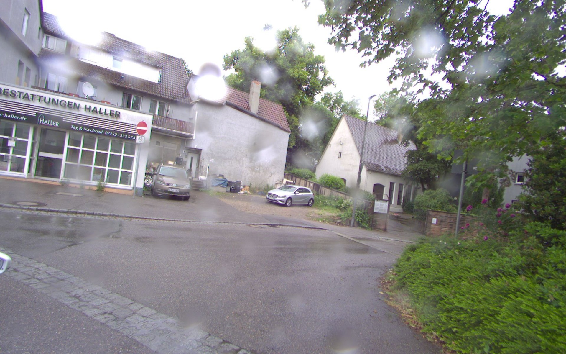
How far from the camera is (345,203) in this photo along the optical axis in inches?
802

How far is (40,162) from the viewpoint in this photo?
1400 cm

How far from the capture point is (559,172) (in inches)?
154

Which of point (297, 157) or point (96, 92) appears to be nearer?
point (96, 92)

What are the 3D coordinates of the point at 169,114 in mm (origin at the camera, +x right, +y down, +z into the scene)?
(-9560, -5627, 24343)

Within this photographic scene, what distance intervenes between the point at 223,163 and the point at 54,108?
46.3 feet

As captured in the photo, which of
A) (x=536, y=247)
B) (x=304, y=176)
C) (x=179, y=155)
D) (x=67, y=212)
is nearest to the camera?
(x=536, y=247)

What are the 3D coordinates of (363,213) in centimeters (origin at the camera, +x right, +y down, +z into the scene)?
(518, 182, 1913)

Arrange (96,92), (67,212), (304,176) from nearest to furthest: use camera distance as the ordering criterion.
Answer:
1. (67,212)
2. (96,92)
3. (304,176)

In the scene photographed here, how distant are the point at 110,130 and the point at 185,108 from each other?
42.6 ft

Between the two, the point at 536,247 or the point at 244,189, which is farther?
the point at 244,189

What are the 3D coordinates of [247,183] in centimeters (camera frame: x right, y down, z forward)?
(-345, -14, 2702)

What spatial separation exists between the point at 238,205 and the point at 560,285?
14.9m

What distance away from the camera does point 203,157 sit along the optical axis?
2494 centimetres

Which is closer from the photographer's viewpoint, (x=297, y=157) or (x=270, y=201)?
(x=270, y=201)

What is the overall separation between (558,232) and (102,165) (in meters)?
15.5

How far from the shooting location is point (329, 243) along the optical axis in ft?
33.1

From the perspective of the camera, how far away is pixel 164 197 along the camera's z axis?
15525mm

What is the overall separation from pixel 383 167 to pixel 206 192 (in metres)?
19.5

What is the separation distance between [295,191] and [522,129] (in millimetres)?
15860

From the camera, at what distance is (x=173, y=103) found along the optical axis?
2447cm

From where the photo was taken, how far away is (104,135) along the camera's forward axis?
487 inches

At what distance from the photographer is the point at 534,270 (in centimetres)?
358
